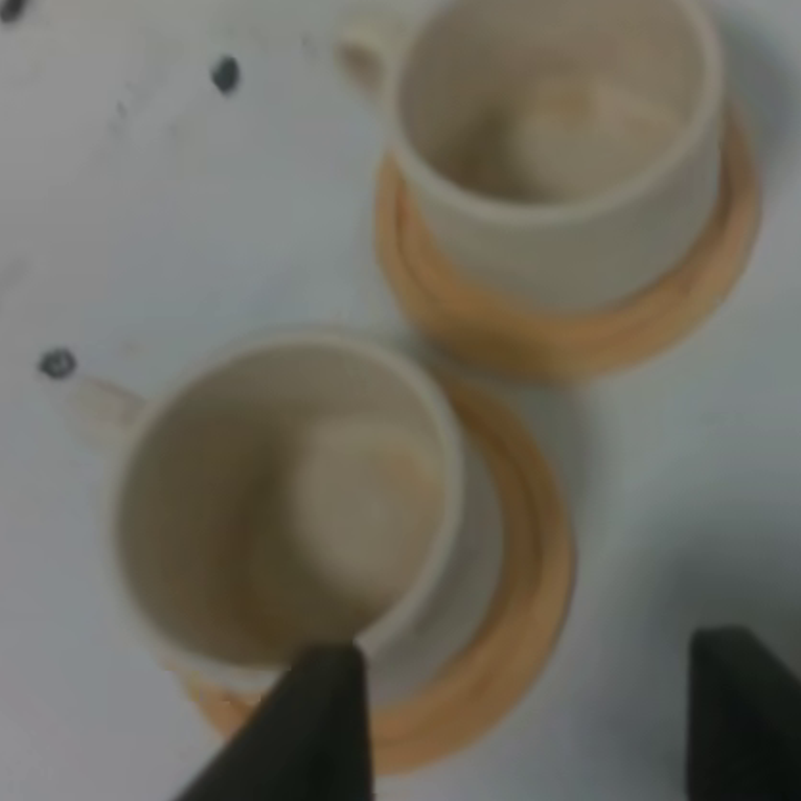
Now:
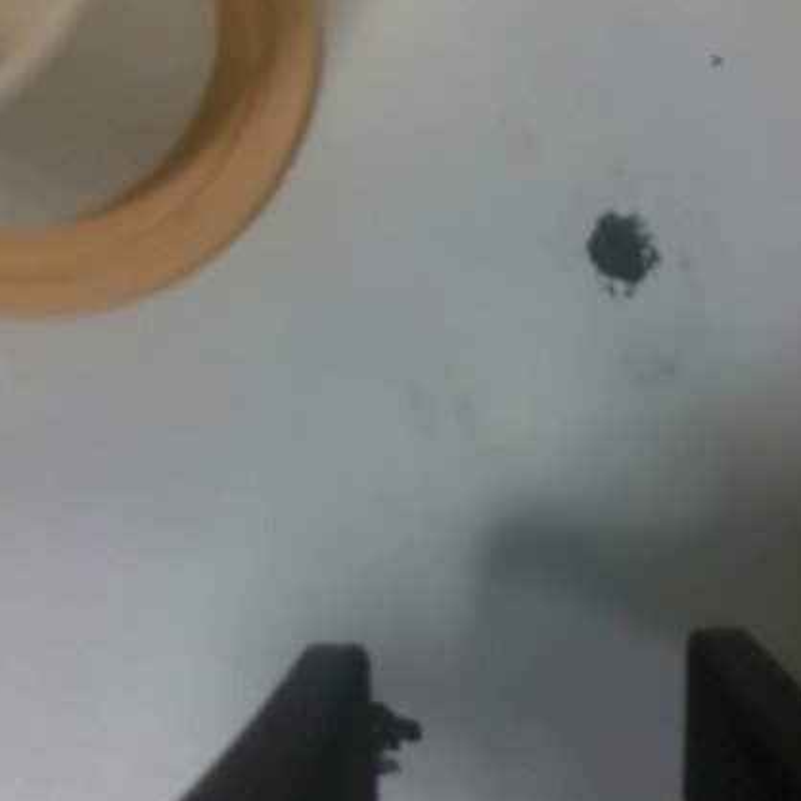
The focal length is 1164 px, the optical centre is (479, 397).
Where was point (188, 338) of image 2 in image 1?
[484, 794]
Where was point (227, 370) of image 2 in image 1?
out of view
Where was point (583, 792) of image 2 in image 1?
out of view
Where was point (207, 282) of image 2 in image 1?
[498, 745]
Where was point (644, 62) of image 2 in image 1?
out of view
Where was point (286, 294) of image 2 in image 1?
[563, 753]
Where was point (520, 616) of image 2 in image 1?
out of view
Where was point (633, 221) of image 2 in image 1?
out of view
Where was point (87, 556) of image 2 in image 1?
out of view
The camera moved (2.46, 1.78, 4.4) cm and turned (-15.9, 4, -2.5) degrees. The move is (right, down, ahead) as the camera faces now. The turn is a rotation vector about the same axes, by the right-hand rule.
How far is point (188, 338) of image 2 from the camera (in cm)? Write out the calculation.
Match in image 1: (484, 794)
Lens distortion: small
Without the rotation = (484, 794) rotated by (15.9, -4, 2.5) degrees = (394, 455)
Disparity in x = 394 − 188 = 206 px
Pixels from centre = 394 − 479 = -85 px
Depth = (focal length × move right − pixels from centre × move ahead) / disparity = (1164 × 2.46 − (-85) × 4.4) / 206 = (2863.44 − (-374)) / 206 = 3237.44 / 206 = 15.7 cm
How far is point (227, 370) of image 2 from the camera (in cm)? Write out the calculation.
Match in image 1: out of view, so can't triangulate
Depth ≈ 15.6 cm
